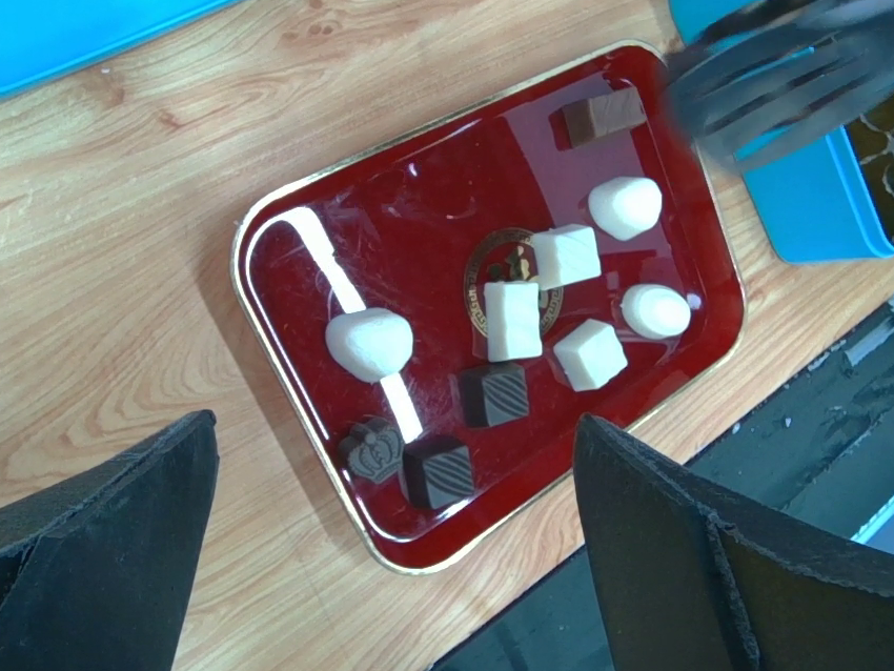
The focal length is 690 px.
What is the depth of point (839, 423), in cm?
42.4
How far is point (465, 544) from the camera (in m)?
0.295
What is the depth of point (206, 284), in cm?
26.1
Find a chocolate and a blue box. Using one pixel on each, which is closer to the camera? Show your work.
Chocolate: at (513, 322), depth ≈ 30.1 cm
Blue box: at (806, 224), depth ≈ 36.7 cm
Compare the depths: 30.1 < 36.7
Closer to the camera: chocolate
